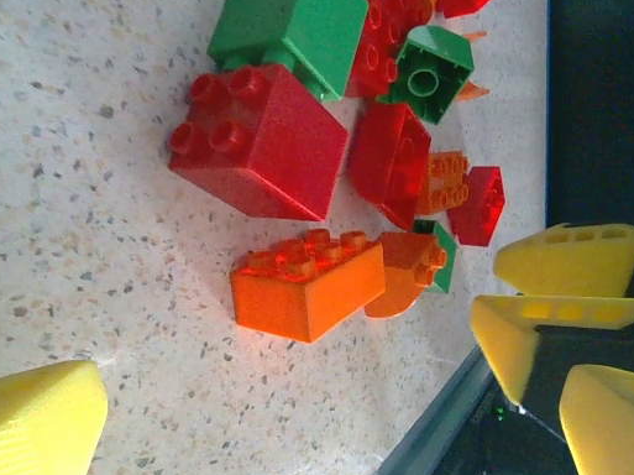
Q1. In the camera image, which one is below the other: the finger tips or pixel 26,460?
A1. Pixel 26,460

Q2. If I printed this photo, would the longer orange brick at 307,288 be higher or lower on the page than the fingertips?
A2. Higher

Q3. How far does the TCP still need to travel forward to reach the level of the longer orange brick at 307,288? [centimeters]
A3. About 4.9 cm

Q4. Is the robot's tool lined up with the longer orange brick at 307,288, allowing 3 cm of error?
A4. Yep

